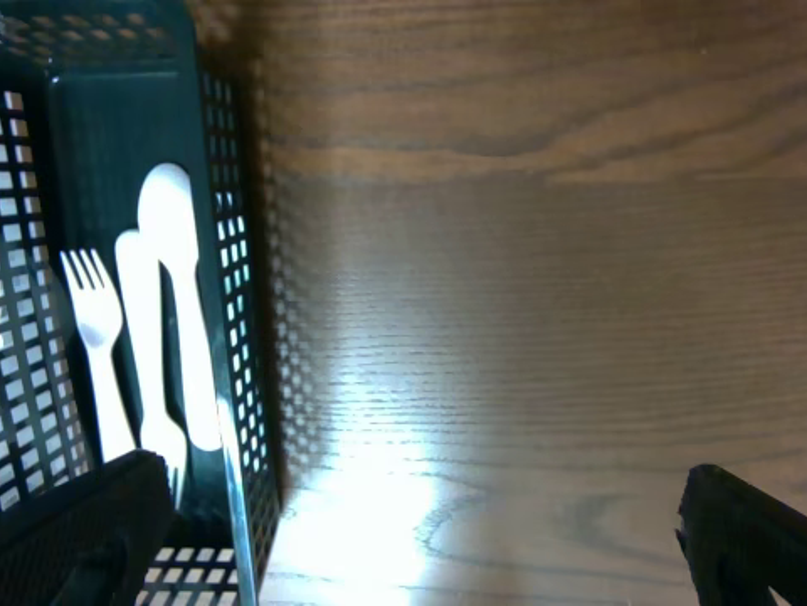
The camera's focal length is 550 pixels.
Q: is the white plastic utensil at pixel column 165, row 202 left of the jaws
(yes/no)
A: yes
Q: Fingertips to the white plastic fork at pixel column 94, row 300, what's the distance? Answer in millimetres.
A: 267 millimetres
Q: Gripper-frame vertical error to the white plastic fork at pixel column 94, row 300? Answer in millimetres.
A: 50 millimetres down
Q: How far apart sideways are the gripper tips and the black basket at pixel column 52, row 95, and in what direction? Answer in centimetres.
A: 18.7 centimetres left
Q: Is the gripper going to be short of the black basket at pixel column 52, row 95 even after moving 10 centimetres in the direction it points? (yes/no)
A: yes
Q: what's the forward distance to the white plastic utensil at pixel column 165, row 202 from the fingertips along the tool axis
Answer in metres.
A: 0.203 metres
